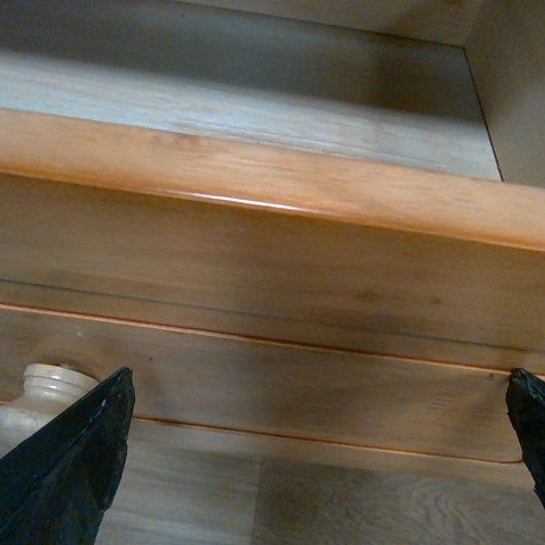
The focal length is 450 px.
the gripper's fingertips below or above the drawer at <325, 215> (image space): Below
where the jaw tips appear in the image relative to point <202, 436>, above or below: Above
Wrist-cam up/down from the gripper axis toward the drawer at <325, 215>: Up
